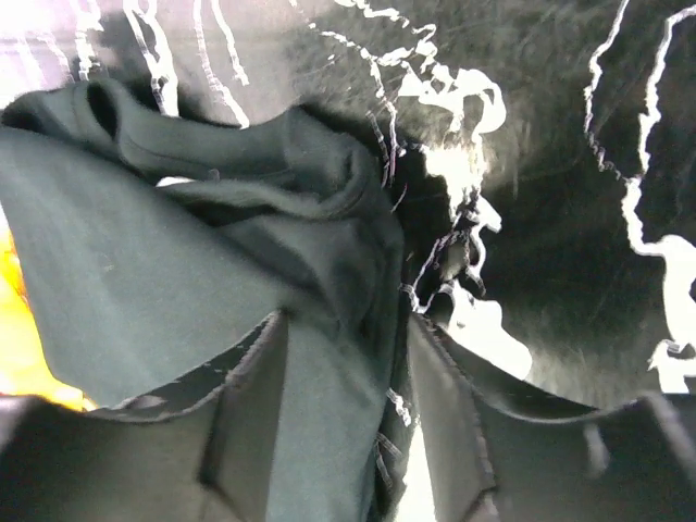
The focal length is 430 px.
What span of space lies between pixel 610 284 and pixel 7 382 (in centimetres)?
53.6

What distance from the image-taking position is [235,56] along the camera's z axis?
155 millimetres

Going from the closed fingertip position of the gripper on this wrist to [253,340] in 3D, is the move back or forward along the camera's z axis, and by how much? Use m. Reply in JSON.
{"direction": "back", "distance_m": 0.035}

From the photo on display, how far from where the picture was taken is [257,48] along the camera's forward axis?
0.487 feet

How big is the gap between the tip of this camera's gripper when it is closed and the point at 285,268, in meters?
0.028

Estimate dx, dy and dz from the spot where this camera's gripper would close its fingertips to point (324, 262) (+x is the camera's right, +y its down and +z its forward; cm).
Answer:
(-0.7, -2.0, -1.2)

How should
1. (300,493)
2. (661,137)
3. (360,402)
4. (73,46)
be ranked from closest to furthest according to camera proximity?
(661,137)
(360,402)
(300,493)
(73,46)

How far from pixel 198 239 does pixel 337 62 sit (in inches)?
3.15

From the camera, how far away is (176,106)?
18.7 centimetres

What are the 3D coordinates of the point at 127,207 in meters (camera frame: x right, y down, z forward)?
(-0.095, -0.025, 0.179)

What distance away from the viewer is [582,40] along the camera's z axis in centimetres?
9.5

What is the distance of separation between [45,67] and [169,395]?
25.4 centimetres

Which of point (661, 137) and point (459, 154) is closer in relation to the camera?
point (661, 137)

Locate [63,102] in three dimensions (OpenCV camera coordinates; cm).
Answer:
(-14.4, -8.1, 21.0)

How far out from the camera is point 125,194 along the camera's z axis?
0.590 feet

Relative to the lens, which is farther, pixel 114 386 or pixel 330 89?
pixel 114 386

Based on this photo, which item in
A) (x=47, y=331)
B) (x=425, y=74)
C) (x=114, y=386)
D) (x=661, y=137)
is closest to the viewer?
(x=661, y=137)

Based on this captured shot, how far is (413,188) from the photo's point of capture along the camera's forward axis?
5.33 inches

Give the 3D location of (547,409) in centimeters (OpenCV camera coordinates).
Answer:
(3.1, 2.3, 6.8)

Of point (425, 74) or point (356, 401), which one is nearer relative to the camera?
point (425, 74)

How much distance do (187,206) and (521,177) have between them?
0.412 ft

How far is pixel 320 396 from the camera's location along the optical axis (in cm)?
16.0

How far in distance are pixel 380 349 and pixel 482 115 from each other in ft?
0.276

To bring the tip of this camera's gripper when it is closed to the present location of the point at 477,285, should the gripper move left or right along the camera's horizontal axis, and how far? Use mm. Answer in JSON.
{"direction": "right", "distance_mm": 42}

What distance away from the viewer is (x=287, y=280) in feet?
0.467

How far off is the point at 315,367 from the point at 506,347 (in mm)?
66

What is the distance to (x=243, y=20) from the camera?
147 mm
